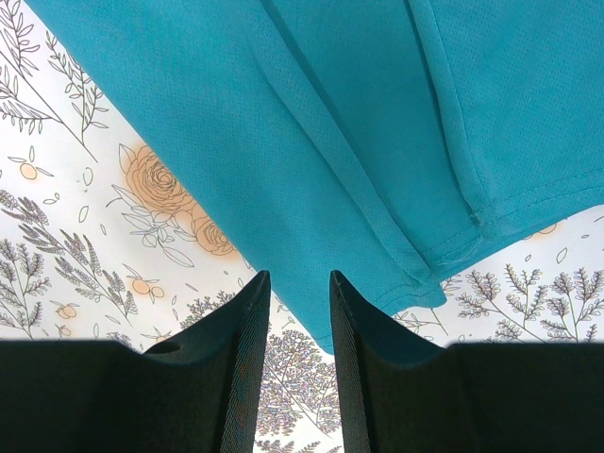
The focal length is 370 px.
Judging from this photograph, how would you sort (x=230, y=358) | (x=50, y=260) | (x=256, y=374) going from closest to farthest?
(x=230, y=358)
(x=256, y=374)
(x=50, y=260)

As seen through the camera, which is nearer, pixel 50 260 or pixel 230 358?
pixel 230 358

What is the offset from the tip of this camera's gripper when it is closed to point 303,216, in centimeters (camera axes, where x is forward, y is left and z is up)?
(4.9, -0.2, 2.7)

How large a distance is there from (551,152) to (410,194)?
0.067 m

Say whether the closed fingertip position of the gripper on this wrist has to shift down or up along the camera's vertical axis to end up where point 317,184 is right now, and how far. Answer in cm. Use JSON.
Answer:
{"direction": "up", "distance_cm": 4.3}

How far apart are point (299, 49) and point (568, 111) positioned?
0.123m

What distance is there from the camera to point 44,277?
0.773 ft

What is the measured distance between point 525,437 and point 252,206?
174 mm

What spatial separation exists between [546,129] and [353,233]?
10.2cm

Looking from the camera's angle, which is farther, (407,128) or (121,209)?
(121,209)

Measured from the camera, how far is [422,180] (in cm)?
18.5

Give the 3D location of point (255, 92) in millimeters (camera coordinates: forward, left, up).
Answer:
(169, 22, 63)

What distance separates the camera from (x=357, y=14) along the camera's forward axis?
0.501ft

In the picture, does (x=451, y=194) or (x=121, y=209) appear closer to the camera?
(x=451, y=194)

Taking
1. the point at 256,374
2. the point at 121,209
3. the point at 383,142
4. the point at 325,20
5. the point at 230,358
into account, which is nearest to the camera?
the point at 230,358

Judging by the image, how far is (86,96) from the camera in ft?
0.590

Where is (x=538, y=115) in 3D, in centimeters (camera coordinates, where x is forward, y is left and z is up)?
(16.6, -10.7, 5.2)

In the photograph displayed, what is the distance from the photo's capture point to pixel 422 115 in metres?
0.170

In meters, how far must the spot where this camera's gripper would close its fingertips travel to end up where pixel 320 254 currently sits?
0.061

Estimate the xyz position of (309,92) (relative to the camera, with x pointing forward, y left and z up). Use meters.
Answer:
(0.164, -0.003, 0.062)

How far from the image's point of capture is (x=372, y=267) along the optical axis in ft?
0.676

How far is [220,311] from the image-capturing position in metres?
0.101

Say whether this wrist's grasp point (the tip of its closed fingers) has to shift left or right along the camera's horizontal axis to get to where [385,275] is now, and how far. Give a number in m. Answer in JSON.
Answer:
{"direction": "right", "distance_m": 0.048}

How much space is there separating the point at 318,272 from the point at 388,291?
0.041 m

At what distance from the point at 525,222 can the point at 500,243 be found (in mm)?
17

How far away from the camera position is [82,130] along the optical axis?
0.617ft

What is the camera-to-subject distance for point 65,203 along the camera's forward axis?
0.209 m
